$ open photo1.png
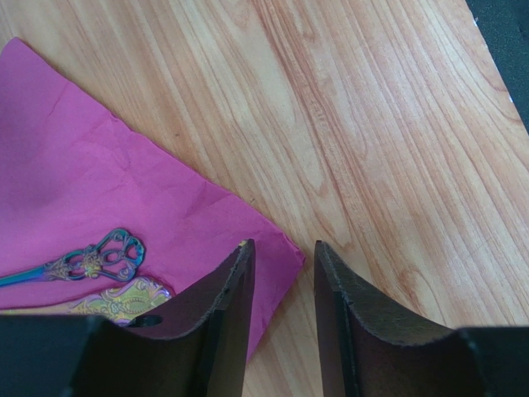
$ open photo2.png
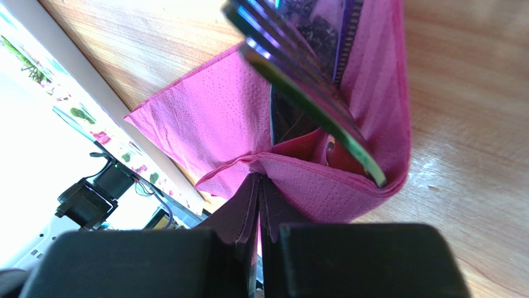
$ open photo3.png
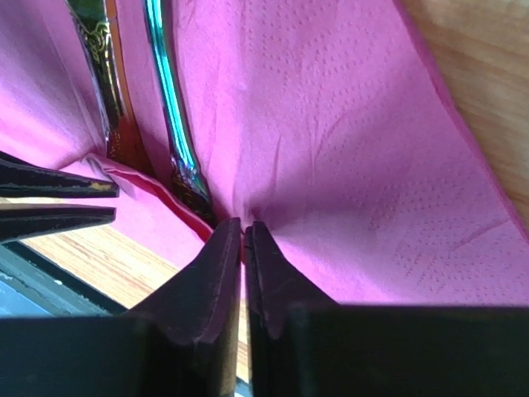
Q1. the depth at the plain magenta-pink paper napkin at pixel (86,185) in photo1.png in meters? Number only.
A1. 0.193

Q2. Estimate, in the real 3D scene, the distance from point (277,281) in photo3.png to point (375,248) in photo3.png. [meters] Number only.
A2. 0.047

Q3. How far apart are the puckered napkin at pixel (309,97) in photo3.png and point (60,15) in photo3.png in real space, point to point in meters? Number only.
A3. 0.075

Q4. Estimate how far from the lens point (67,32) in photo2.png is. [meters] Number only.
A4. 0.165

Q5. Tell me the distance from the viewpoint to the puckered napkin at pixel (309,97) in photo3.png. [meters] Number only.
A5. 0.105

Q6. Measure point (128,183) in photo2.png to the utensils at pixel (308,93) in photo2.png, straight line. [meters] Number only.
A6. 0.563

